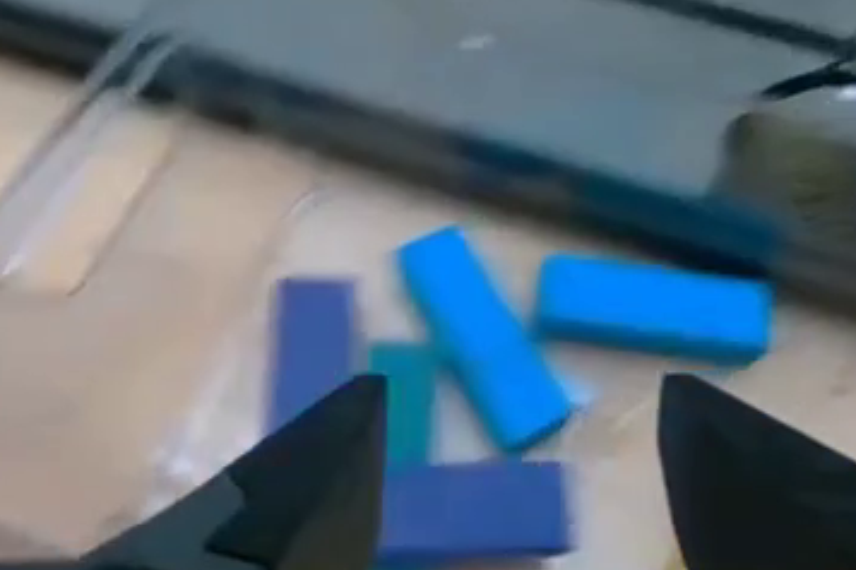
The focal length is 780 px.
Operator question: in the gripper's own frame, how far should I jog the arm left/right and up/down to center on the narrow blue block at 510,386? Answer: 0.8 cm to the right / 6.2 cm down
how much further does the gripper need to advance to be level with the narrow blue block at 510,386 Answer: Around 11.5 cm
